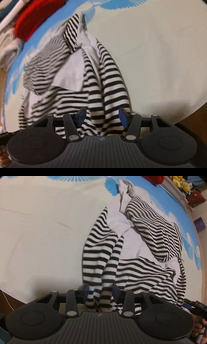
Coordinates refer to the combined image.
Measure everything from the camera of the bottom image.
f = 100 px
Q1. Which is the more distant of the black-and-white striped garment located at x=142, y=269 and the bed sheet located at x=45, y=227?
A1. the black-and-white striped garment

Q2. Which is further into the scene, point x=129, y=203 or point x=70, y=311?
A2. point x=129, y=203

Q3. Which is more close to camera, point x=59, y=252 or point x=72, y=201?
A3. point x=59, y=252

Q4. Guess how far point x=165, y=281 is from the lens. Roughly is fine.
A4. about 292 mm

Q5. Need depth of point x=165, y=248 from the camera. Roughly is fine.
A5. about 269 mm

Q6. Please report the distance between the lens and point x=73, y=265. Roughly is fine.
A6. about 210 mm

